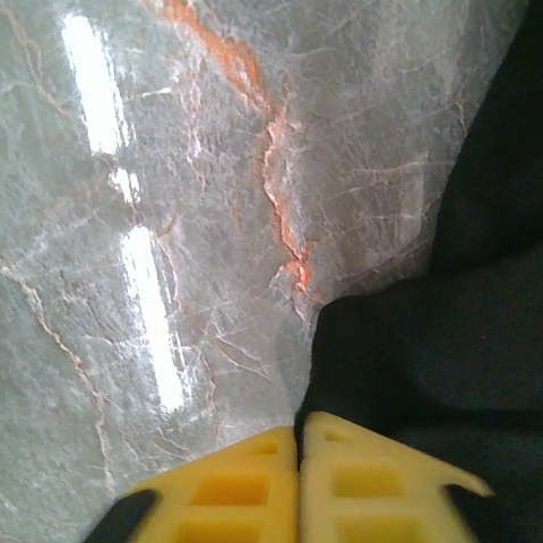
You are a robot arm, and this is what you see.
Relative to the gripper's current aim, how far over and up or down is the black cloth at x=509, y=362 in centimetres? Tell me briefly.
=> Correction is 5.1 centimeters to the right and 0.6 centimeters up.
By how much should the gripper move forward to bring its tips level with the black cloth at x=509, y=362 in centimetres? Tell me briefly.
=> I'd say 1.9 centimeters.
